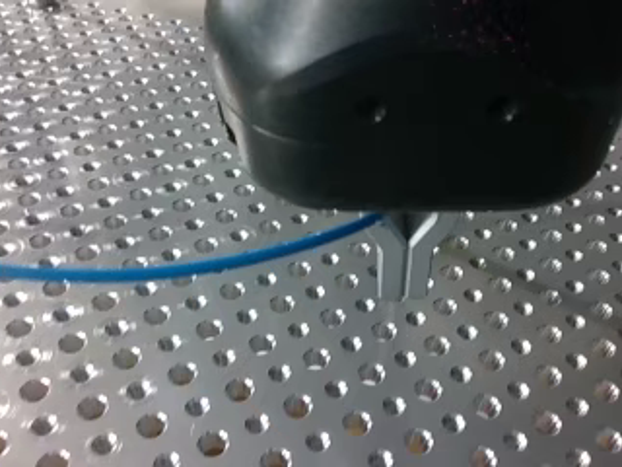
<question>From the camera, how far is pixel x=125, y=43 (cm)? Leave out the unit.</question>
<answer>37.9</answer>
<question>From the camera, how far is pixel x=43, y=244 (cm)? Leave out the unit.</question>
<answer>24.5</answer>
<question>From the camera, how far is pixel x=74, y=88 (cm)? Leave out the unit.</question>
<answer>33.6</answer>
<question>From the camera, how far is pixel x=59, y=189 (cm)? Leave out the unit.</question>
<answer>27.1</answer>
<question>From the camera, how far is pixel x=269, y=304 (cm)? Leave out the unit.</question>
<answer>22.4</answer>
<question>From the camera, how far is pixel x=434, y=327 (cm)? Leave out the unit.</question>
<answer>21.7</answer>
